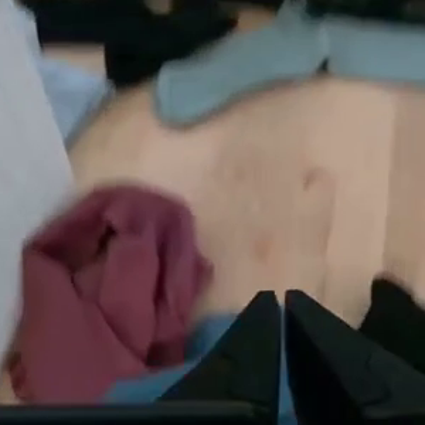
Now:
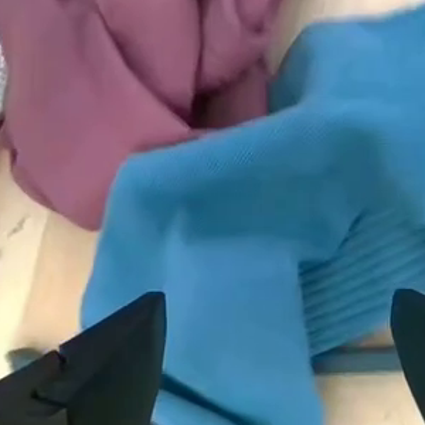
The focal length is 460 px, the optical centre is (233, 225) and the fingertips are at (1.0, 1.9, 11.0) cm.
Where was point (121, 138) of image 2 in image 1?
[109, 369]
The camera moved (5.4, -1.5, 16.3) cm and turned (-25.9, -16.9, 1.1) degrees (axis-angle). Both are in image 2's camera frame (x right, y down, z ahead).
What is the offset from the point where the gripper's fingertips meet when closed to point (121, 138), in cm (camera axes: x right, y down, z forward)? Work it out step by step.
In image 1: (109, 369)
Lens distortion: small
Without the rotation = (109, 369) rotated by (25.9, 16.9, -1.1) degrees = (252, 154)
Parallax in x = 252 − 121 = 131 px
Pixels from centre = 252 − 233 = 19 px
Depth = (focal length × move right − pixels from centre × move ahead) / parallax = (460 × 5.4 − 19 × 16.3) / 131 = (2484 − 309.7) / 131 = 2174.3 / 131 = 16.6 cm
Right of the camera = (x − centre x) × depth / focal length = (121 − 233) × 16.6 / 460 = -4.0 cm
Down from the camera = (y − centre y) × depth / focal length = (138 − 225) × 16.6 / 460 = -3.1 cm
Offset = (right, down, depth) − fingertips = (-4.0, -3.1, 16.6) − (1.0, 1.9, 11.0) = (-5.0, -5.0, 5.6) cm
Between the fingers? no
